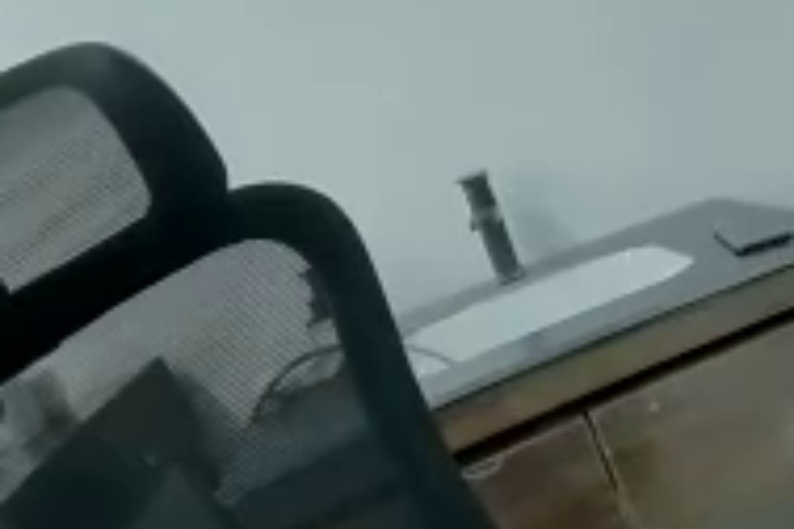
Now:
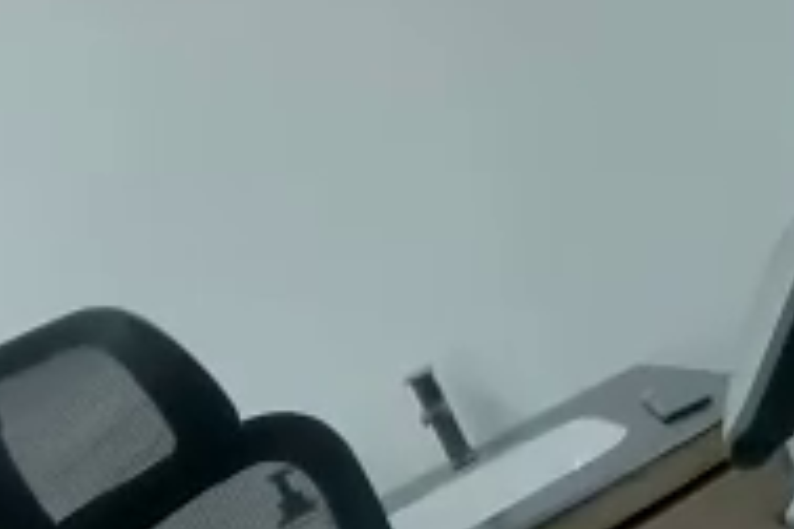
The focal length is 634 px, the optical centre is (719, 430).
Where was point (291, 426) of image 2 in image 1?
[293, 201]
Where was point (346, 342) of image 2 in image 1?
[400, 135]
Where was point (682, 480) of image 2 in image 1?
[748, 320]
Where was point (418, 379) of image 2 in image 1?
[469, 181]
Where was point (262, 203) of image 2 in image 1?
out of view
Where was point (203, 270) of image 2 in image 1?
[245, 51]
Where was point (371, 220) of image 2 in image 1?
[433, 5]
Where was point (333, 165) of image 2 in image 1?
out of view
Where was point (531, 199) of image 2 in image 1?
out of view
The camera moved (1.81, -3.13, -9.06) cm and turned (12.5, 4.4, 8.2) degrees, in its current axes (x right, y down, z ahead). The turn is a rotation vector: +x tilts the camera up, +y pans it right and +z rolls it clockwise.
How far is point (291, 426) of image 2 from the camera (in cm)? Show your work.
In image 1: (293, 201)
Lens distortion: too large to triangulate
Estimated depth ≈ 48.3 cm
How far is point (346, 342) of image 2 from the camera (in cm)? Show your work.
In image 1: (400, 135)
Lens distortion: too large to triangulate
Estimated depth ≈ 102.2 cm
